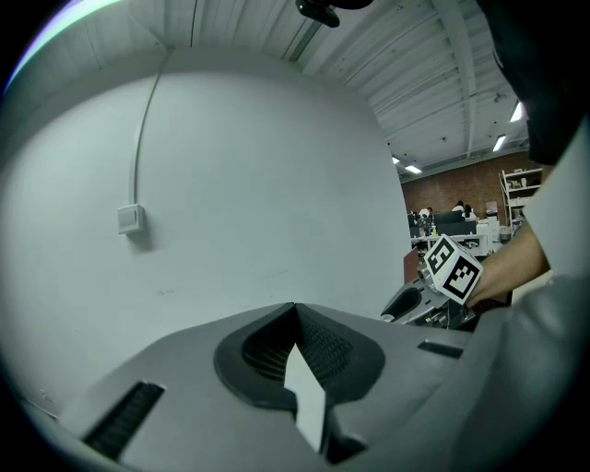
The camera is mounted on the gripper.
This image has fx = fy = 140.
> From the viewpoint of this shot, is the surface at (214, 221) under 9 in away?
No
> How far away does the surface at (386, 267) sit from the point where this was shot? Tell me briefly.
38.6 in, roughly.
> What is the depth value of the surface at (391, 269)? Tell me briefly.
Somewhere near 40.3 in.
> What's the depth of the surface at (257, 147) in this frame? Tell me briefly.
Its depth is about 21.6 in.
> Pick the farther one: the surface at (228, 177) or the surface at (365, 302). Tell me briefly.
The surface at (365, 302), it's more distant.
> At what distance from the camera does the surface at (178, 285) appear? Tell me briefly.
It's about 15.1 in away.
